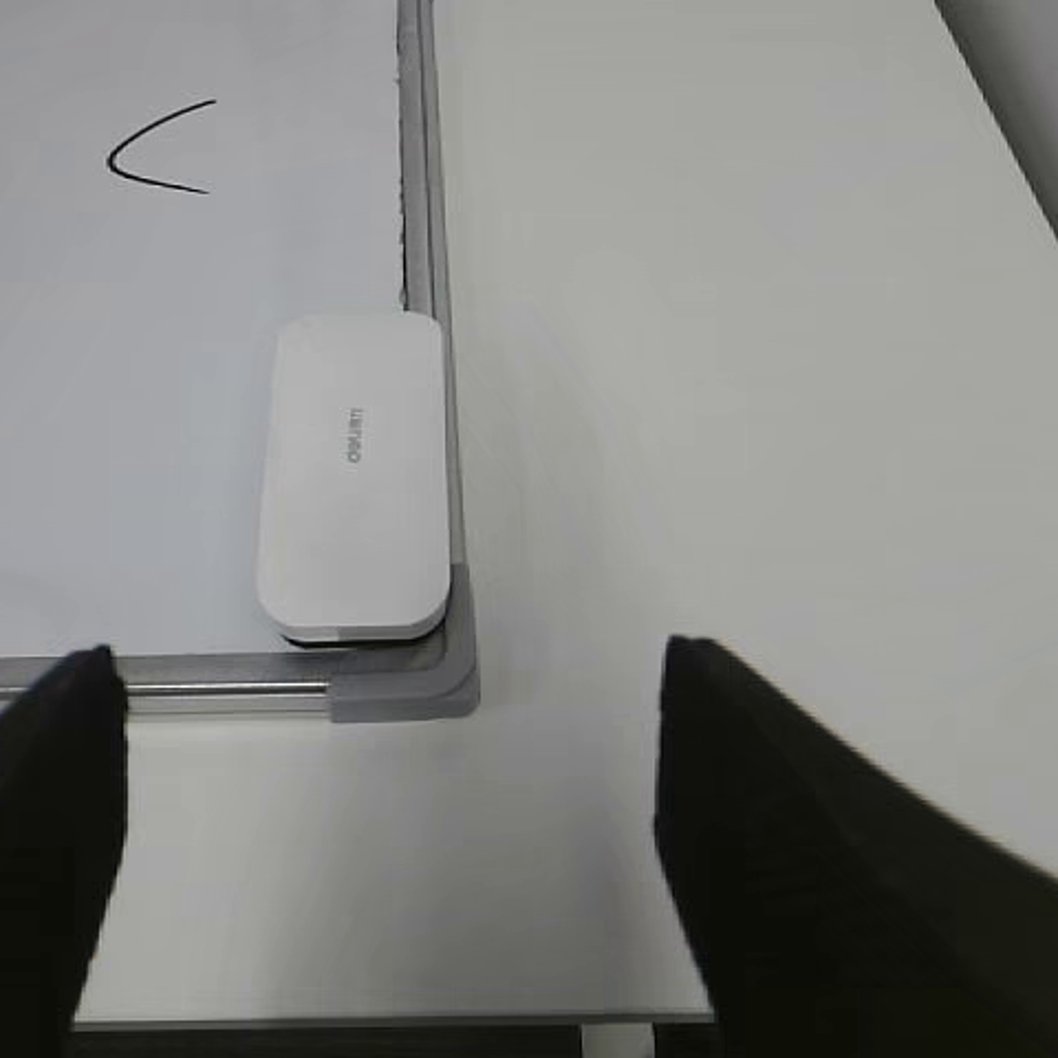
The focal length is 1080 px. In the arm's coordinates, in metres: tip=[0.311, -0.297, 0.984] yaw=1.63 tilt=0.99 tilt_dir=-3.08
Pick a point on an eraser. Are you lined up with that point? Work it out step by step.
Eraser: pixel (353, 472)
Going straight down, the gripper lands at: (379, 990)
Offset right in the picture: about -0.008 m
Offset up in the picture: about 0.151 m
Picture right, in the arm's axes = (cos(yaw), sin(yaw)) = (cos(1.63), sin(1.63)) = (-0.059, 0.998)
Picture up, in the arm's axes = (-sin(yaw), cos(yaw)) = (-0.998, -0.059)
Move = offset right * picture right + offset up * picture up = -0.008 * (-0.059, 0.998) + 0.151 * (-0.998, -0.059) = (-0.150, -0.017) m
Goal = tip + move = (0.311, -0.297) + (-0.150, -0.017) = (0.161, -0.314) m
Length of the move = sqrt((-0.150)^2 + (-0.017)^2) = 0.151 m
Lined up (within 0.02 m)? 0.151 >= 0.02, so no
